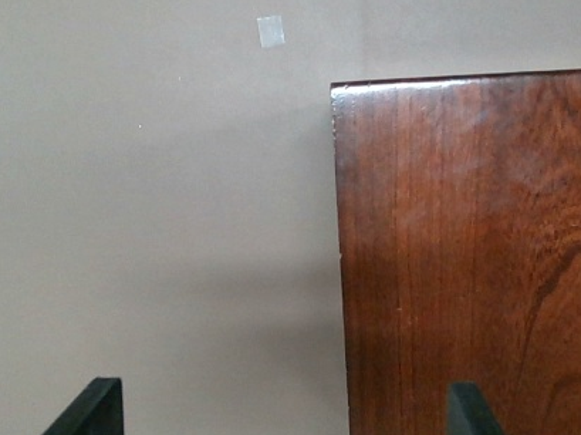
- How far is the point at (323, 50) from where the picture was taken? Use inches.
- 21 in
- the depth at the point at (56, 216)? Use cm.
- 59 cm
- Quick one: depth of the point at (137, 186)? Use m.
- 0.58 m
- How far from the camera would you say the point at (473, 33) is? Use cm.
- 53 cm
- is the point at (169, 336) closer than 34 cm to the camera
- no
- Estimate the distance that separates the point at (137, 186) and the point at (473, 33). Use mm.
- 377 mm
